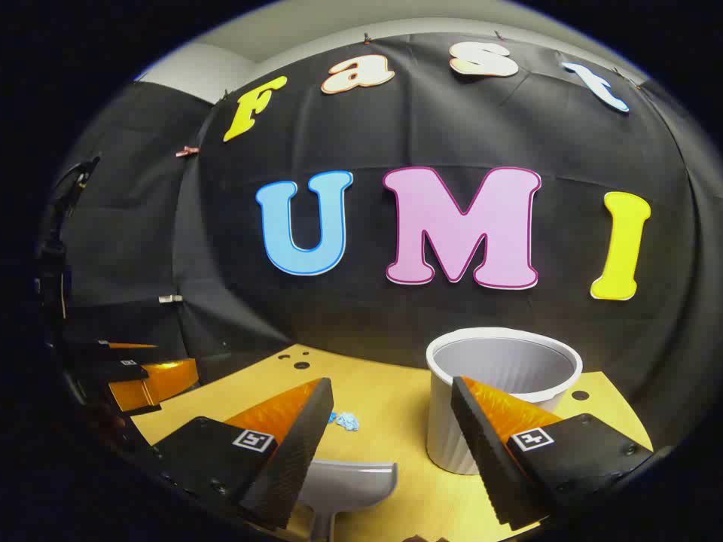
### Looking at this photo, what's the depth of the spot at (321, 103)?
Roughly 22.2 inches

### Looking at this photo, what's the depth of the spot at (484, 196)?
Roughly 17.9 inches

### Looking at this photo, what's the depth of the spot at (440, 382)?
Roughly 10.1 inches

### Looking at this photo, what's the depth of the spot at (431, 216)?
Roughly 20.3 inches

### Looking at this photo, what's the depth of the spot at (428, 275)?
Roughly 21.7 inches

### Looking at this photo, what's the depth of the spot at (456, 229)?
Roughly 19.7 inches

